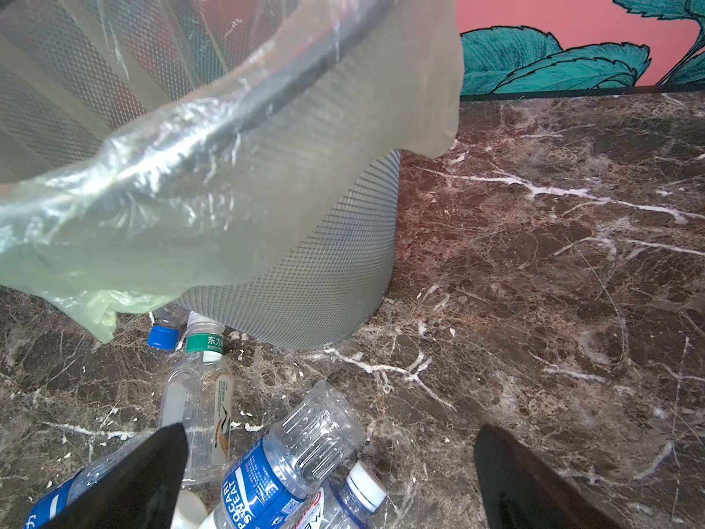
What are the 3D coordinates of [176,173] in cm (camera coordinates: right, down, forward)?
(-4.5, -2.2, 7.3)

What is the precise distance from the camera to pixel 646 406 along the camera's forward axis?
0.271 metres

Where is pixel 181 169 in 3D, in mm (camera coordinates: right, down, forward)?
(-44, -23, 73)

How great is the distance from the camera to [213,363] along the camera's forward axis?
0.304 m

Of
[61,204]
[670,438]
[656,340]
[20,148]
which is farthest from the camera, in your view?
[656,340]

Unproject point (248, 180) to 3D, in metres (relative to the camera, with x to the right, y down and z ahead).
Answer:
(-0.030, -0.022, 0.082)

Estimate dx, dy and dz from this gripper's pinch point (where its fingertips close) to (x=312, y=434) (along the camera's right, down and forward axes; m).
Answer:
(-0.025, 0.080, 0.150)

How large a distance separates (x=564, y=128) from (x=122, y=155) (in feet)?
1.592

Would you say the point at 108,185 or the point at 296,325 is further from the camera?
the point at 296,325

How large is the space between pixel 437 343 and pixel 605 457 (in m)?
0.152

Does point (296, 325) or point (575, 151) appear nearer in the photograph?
point (296, 325)

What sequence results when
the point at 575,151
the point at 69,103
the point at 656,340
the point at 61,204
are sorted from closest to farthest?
the point at 61,204 < the point at 69,103 < the point at 656,340 < the point at 575,151

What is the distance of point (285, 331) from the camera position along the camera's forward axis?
0.252 meters

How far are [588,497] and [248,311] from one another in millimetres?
304

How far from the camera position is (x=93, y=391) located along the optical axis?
0.354 metres

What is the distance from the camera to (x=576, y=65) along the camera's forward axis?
0.432 m

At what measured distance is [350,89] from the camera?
0.294 feet

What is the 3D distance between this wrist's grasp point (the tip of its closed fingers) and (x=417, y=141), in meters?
0.129

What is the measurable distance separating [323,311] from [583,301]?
0.263m

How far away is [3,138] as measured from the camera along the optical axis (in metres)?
0.161

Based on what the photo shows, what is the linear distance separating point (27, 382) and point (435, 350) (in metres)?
0.551

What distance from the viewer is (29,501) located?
1.011 ft

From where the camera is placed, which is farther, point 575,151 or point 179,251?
point 575,151

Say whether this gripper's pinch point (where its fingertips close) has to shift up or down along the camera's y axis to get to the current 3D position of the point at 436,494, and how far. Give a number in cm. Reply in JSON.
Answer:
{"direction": "down", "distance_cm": 13.8}

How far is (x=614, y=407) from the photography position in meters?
0.274

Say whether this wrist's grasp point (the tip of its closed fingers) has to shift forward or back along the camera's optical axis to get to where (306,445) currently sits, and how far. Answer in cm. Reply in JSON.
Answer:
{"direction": "forward", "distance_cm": 14.7}

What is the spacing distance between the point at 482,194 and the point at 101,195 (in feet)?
1.279
